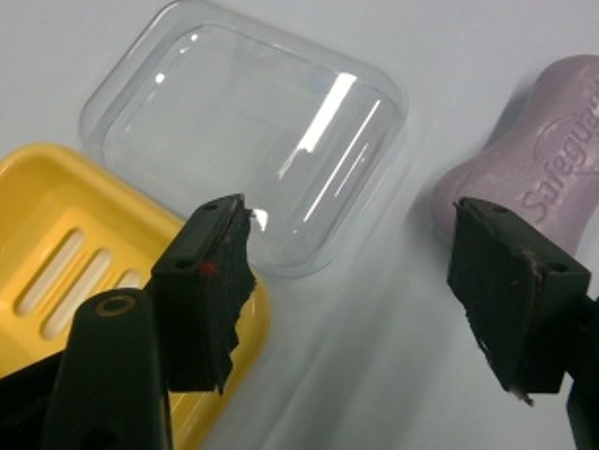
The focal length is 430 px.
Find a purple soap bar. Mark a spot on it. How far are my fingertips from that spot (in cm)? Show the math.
Where the fingertips would meet: at (347, 243), depth: about 11.4 cm
Purple soap bar: at (596, 128), depth: about 14.1 cm
Ahead = object depth - fingertip depth = 14.1 - 11.4 = 2.7 cm
Right of the fingertips: about 8.6 cm
Down from the fingertips: about -3.7 cm
Total distance = sqrt(ahead^2 + right^2 + down^2) = sqrt(2.7^2 + 8.6^2 + (-3.7)^2) = 9.7 cm
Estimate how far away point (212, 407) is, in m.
0.135
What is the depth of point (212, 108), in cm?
20.4
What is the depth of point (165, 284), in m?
0.072
